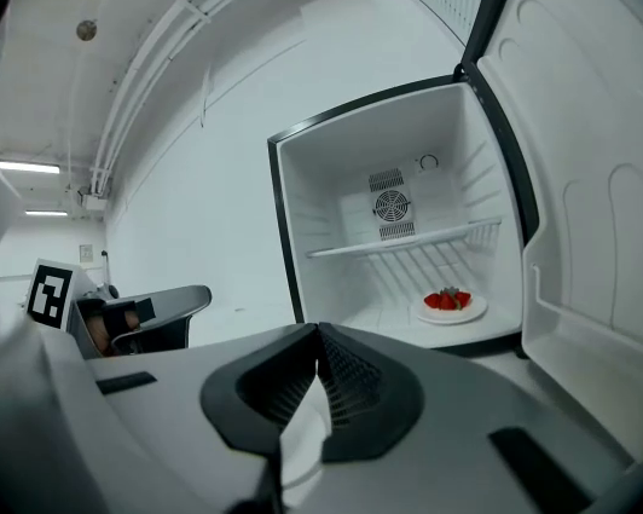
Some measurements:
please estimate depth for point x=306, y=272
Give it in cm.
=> 35.8 centimeters
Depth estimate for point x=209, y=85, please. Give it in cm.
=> 97.3 centimeters
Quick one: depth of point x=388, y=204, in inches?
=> 17.3 inches
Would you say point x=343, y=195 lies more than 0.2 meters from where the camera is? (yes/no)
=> yes
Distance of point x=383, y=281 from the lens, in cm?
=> 48.1 centimeters
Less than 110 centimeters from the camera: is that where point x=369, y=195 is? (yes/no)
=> yes
